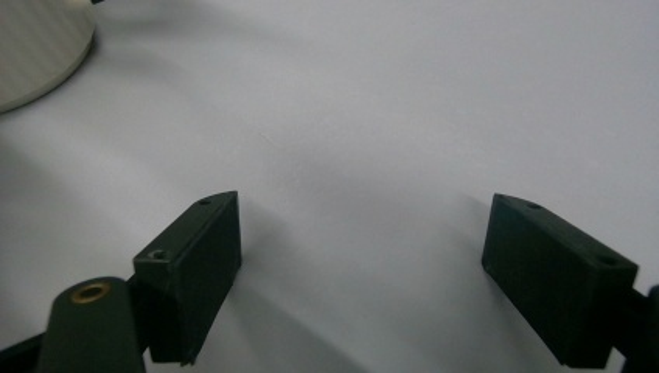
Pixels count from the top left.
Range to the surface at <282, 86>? 0.139 m
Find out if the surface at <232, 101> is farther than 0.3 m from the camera No
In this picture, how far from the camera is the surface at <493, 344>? 0.091 m
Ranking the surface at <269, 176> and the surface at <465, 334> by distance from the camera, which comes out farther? The surface at <269, 176>
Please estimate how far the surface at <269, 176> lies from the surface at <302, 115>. 0.029 m
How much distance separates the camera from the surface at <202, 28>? 0.157 m
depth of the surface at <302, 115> 0.131 m
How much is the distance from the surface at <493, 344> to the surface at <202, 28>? 0.169 m
